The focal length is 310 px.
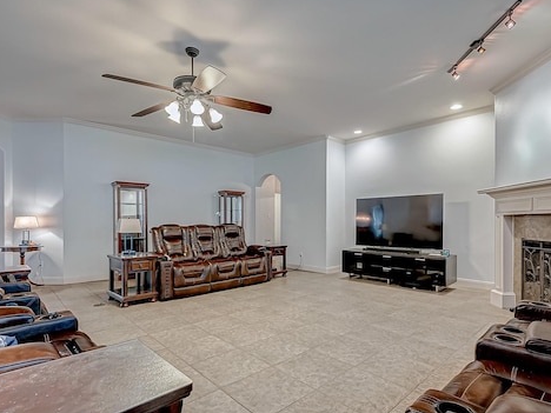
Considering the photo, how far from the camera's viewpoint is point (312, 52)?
348 cm

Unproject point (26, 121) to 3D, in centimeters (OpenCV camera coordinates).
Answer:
(-447, -151, 595)

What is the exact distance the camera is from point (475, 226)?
5.14 metres

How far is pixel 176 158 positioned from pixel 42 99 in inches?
106

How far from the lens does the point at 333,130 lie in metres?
6.43

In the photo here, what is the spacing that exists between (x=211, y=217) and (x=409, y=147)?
15.7 ft

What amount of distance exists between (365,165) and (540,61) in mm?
3526

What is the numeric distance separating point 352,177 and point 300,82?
329 cm

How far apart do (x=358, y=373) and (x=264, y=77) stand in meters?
3.50

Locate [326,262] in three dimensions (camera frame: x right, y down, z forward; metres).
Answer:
(1.14, 1.25, 6.78)

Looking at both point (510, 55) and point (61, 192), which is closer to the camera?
point (510, 55)

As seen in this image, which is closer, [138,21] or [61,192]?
[138,21]

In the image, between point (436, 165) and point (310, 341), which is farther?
point (436, 165)

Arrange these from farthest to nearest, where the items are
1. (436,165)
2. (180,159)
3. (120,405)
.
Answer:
(180,159)
(436,165)
(120,405)

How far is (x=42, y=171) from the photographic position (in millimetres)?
5954

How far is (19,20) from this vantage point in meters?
3.06

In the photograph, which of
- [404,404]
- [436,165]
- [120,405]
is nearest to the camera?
[120,405]

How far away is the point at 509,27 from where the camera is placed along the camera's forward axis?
2874mm

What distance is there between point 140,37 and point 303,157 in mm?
4692

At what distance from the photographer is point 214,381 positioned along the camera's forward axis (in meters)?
2.29

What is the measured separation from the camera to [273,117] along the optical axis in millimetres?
5654

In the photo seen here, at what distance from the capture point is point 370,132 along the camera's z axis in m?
6.57

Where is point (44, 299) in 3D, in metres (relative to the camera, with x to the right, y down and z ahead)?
(-3.45, 1.40, 4.78)
